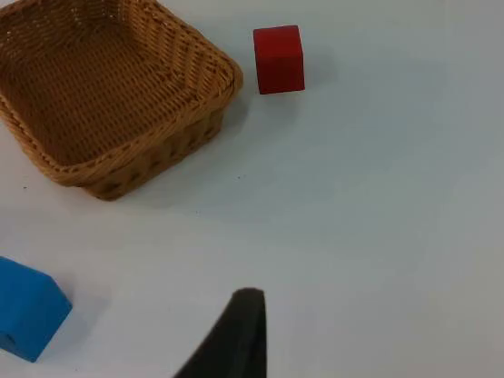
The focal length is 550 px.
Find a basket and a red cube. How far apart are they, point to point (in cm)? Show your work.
Basket: at (186, 34), depth ≈ 55.2 cm
Red cube: at (277, 59), depth ≈ 55.0 cm
Gap across the image ≈ 9.4 cm
Depth gap = 55.2 − 55.0 = 0.2 cm
Distance = √(gap across the image² + depth gap²) = √(9.4² + 0.2²) = 9.4 cm
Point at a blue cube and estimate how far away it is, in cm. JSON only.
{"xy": [28, 307], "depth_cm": 38.7}
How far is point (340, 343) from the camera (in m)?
0.40
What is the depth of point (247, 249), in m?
0.46
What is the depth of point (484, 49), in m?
0.61
